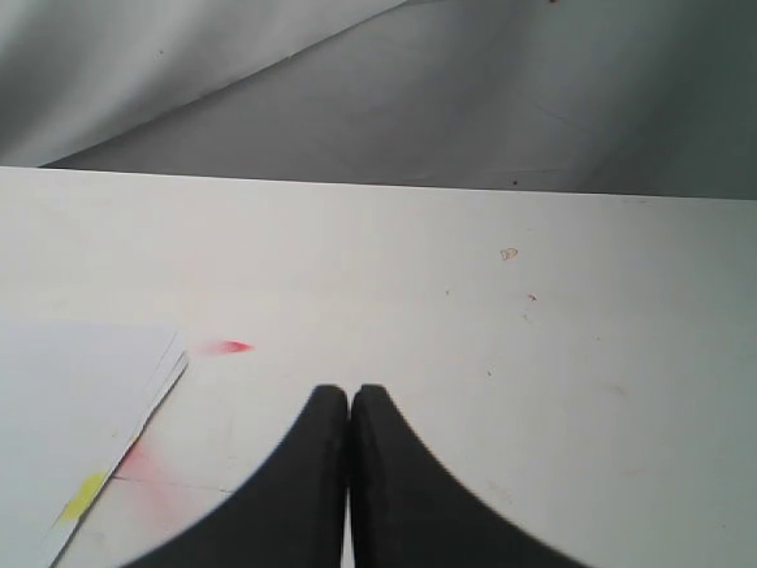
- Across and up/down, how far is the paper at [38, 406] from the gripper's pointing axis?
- Go 188 mm to the left and 138 mm down.
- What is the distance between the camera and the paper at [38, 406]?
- Roughly 406 mm.
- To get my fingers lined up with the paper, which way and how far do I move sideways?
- Something like 188 mm to the left.
